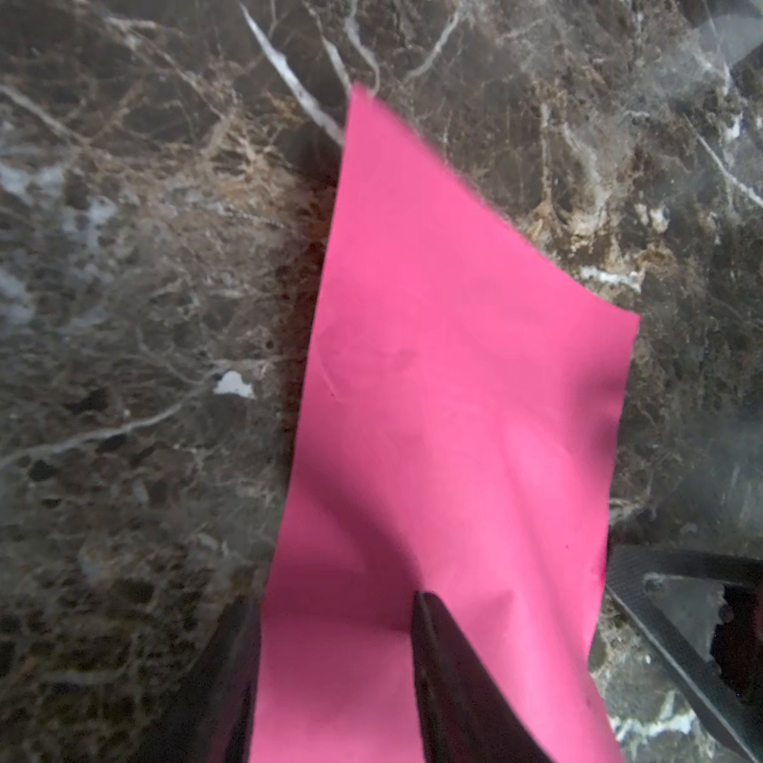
- how far is the pink sheet at [469, 361] off the gripper centerline, left or right?
- 1.7 in to the right.
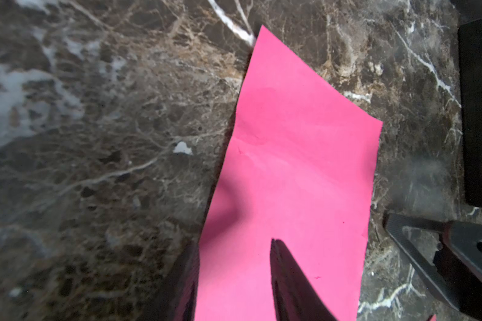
- how far is the pink sheet at [294, 190] off the gripper centerline, left or right?
- 1.6 in to the right.
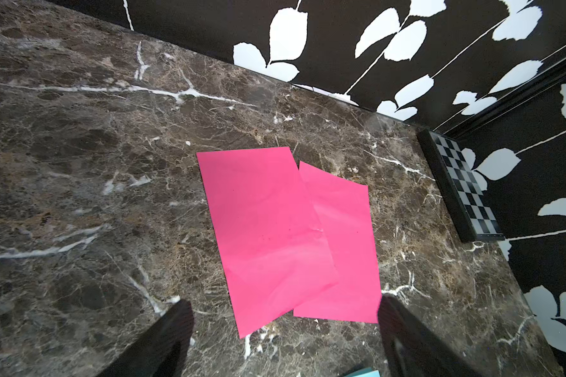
- how far is the pink sheet at [349, 301] off the gripper centerline, left or right?
- 3.6 in to the right.
